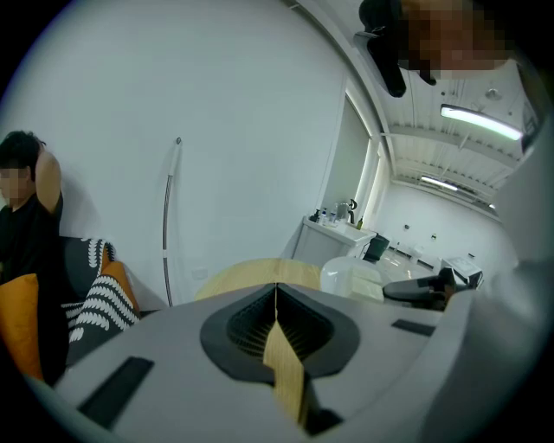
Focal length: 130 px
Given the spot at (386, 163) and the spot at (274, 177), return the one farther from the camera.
The spot at (386, 163)
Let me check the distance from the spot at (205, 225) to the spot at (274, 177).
About 0.531 metres
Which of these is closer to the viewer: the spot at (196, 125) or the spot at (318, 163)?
The spot at (196, 125)
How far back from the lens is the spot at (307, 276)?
About 0.487 metres
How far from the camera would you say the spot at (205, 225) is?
About 0.680 metres
